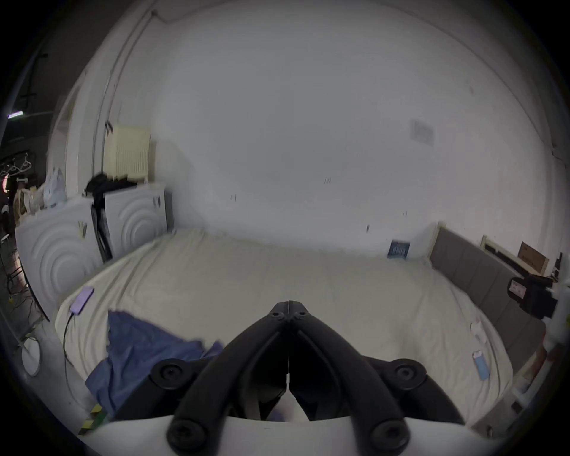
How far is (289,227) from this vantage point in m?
1.179

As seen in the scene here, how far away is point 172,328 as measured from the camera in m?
0.379

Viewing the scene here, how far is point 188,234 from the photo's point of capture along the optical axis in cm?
98.1

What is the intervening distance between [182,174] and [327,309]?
4.678 ft

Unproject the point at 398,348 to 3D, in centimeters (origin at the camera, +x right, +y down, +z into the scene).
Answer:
(36.7, 39.0, 37.3)

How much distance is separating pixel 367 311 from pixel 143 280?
0.911 meters

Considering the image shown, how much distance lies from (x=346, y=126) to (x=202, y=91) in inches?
45.97

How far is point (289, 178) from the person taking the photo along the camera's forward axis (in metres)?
1.079

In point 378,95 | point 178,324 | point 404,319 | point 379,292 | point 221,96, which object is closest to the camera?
point 178,324

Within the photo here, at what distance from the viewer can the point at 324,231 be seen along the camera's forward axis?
1139mm

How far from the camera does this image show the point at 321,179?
1042 millimetres

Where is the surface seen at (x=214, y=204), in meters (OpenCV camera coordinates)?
(-0.556, -0.186, 1.240)

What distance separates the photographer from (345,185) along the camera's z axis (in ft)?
3.360

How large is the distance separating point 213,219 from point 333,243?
94.3 centimetres

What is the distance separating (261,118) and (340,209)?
2.704 ft

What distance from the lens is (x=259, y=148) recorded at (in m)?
1.054

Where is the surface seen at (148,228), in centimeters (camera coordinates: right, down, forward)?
(-95.2, 0.2, 92.9)

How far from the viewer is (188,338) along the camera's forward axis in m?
0.365

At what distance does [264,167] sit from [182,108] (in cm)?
95.9

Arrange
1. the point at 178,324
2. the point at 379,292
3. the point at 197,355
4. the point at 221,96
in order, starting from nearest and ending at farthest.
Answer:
1. the point at 197,355
2. the point at 178,324
3. the point at 379,292
4. the point at 221,96

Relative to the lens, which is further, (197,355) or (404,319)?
(404,319)

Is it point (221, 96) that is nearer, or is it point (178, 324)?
point (178, 324)
